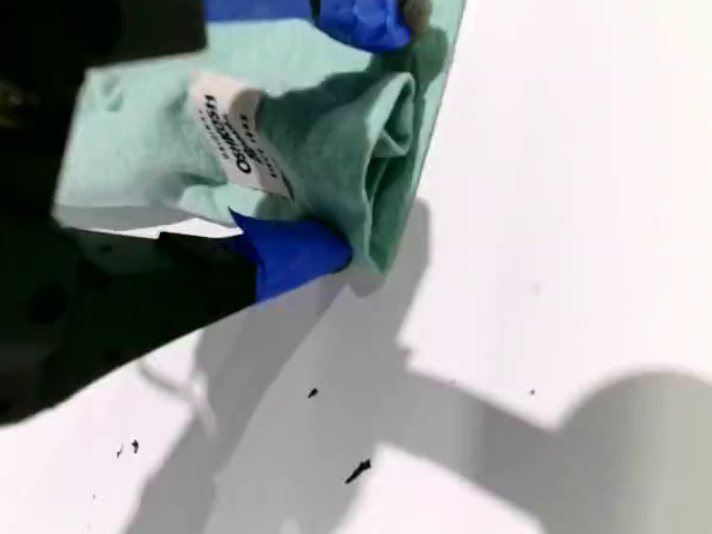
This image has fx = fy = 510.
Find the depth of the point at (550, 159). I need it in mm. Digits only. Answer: 86
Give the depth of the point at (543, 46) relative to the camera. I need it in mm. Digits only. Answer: 87
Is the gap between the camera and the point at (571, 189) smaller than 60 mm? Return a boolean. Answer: False
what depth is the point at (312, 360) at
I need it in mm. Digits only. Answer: 120
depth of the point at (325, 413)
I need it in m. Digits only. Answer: 0.118
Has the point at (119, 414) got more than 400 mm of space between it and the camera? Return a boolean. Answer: False
